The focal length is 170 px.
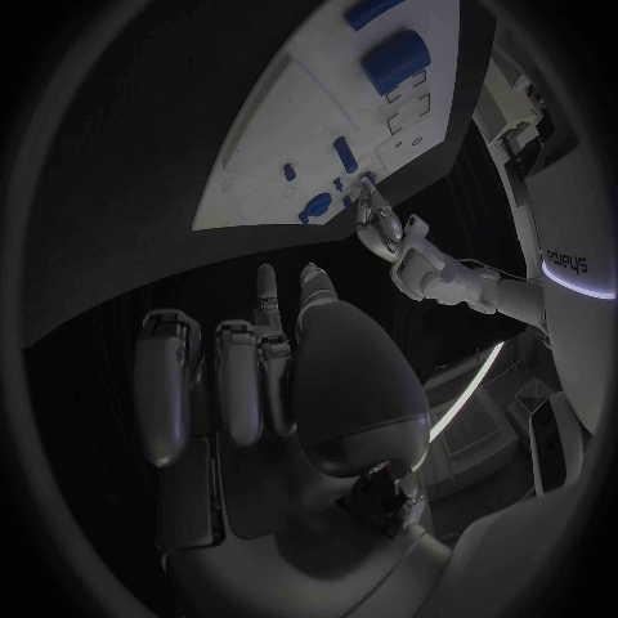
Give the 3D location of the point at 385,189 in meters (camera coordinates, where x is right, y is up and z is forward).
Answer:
(0.244, 0.286, 0.443)

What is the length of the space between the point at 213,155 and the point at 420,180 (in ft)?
2.12

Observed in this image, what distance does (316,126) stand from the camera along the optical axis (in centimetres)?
14.3

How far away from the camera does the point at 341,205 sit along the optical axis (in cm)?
41.6

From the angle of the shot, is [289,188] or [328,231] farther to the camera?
[328,231]

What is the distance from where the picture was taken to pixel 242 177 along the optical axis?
0.591 ft

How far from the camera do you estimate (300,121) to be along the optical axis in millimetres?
130

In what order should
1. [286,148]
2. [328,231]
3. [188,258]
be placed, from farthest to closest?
[328,231] → [188,258] → [286,148]

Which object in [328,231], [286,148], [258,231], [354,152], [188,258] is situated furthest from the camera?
[328,231]

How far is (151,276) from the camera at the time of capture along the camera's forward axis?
0.24m

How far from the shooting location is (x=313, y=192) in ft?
0.98

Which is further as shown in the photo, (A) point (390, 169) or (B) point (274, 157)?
(A) point (390, 169)

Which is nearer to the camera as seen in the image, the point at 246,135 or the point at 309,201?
the point at 246,135

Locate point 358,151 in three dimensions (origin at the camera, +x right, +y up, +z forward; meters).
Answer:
(0.086, 0.202, 0.226)

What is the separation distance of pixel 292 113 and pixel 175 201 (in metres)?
0.15

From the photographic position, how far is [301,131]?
14.3 centimetres

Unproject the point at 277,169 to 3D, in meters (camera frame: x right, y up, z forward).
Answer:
(-0.033, 0.134, 0.181)

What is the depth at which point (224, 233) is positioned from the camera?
11.24 inches

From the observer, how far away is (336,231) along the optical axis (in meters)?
0.62

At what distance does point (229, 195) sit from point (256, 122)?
10.3 centimetres

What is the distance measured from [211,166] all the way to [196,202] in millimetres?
51

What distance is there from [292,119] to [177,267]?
29.0 cm

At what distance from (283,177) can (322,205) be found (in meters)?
0.14
